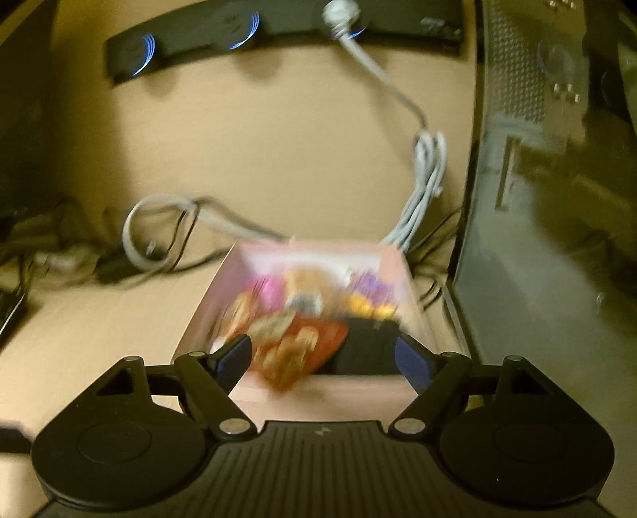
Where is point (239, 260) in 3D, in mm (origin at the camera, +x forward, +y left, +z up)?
(329, 100, 7)

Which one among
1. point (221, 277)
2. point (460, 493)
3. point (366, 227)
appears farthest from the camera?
point (366, 227)

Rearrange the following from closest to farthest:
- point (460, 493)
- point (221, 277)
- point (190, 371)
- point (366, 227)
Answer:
point (460, 493), point (190, 371), point (221, 277), point (366, 227)

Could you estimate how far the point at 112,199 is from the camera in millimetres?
398

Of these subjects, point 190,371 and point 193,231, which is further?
point 193,231

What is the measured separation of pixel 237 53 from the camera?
0.301m

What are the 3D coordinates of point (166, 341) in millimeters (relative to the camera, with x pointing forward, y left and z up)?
(247, 153, -70)

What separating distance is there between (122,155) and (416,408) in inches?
19.70

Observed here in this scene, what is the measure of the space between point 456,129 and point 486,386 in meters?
0.355

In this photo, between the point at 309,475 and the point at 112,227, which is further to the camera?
the point at 112,227

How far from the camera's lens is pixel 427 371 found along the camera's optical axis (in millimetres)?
93

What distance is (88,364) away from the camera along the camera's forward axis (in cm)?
20.5

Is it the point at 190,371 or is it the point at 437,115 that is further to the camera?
the point at 437,115

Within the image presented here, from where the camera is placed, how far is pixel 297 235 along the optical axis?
421 millimetres

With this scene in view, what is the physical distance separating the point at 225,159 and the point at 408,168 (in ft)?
0.811

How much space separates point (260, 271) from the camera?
0.349 metres

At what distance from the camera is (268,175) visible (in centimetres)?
38.5

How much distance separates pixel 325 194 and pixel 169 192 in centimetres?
23.4

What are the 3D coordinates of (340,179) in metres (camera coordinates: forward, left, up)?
(0.384, -0.016, 0.115)

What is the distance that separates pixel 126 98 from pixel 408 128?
414mm

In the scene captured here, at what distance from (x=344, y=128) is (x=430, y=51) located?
0.155 m

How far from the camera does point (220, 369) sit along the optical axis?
0.094 m

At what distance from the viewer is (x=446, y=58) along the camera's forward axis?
0.290 metres
